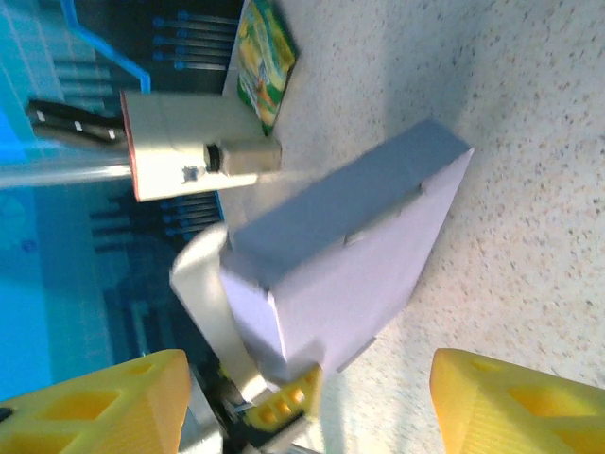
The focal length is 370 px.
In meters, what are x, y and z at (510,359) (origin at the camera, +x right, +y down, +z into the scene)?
(0.143, 0.089, 0.254)

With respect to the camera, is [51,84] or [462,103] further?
[51,84]

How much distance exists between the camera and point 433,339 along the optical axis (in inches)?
12.60

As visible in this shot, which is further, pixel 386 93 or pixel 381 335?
pixel 381 335

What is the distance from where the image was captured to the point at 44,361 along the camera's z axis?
29.10 inches

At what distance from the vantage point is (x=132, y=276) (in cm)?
85.9

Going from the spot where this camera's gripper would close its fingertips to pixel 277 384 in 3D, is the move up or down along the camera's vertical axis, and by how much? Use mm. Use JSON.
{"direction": "down", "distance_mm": 76}

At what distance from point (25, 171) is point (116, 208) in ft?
0.673

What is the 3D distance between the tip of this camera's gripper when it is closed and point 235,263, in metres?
0.071

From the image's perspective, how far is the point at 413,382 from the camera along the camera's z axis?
35.4 centimetres

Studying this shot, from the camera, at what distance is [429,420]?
34.1cm

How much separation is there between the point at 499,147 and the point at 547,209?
0.164ft

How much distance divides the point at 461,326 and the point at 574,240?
4.43 inches

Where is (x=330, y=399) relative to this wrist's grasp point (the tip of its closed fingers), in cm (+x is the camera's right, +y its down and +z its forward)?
(3.6, 20.7, 43.4)

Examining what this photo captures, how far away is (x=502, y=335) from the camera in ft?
0.844

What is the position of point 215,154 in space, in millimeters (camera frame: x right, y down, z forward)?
(-123, -105, 510)

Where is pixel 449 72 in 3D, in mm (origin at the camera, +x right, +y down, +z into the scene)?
(104, -114, 263)

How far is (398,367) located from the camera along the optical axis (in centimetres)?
37.2

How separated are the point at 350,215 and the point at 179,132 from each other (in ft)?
1.426

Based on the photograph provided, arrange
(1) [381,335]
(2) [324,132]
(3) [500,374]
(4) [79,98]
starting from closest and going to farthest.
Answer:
1. (3) [500,374]
2. (1) [381,335]
3. (2) [324,132]
4. (4) [79,98]

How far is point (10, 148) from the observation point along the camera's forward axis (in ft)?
2.594

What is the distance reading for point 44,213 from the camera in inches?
33.19

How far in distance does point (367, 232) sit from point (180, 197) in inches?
34.95

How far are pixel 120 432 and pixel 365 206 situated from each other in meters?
0.131

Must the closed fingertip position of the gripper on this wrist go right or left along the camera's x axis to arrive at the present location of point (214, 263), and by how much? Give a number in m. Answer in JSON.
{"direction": "left", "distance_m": 0.039}

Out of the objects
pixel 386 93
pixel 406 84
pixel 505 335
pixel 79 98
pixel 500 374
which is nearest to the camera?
pixel 500 374
